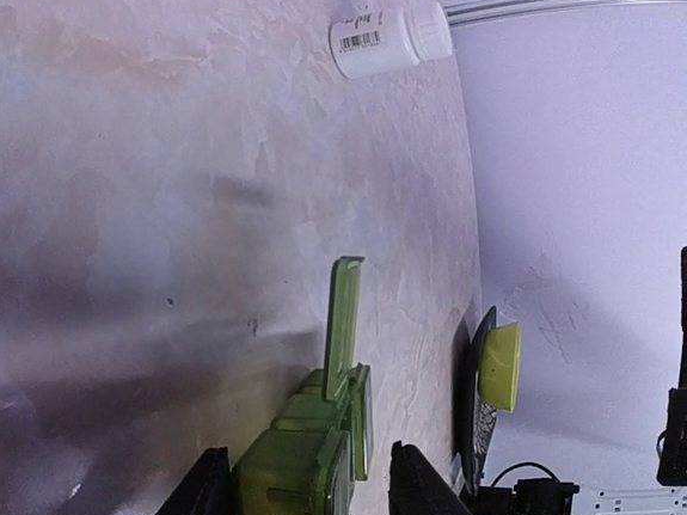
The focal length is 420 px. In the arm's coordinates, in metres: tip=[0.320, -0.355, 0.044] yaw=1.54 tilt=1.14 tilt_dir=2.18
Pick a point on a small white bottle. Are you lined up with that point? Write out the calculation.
Small white bottle: at (380, 41)
Going straight down, the gripper lands at: (311, 465)
Gap right in the picture ≈ 0.082 m
Gap up in the picture ≈ 0.165 m
Picture right, in the arm's axes = (cos(yaw), sin(yaw)) = (cos(1.54), sin(1.54)) = (0.031, 1.000)
Picture up, in the arm's axes = (-sin(yaw), cos(yaw)) = (-1.000, 0.031)
Move = gap right × picture right + gap up × picture up = 0.082 × (0.031, 1.000) + 0.165 × (-1.000, 0.031) = (-0.162, 0.087) m
New position = tip + move = (0.320, -0.355) + (-0.162, 0.087) = (0.158, -0.268) m
Length of the move = √((-0.162)² + 0.087²) = 0.184 m
Lined up (within 0.02 m)? 0.184 ≥ 0.02, so no
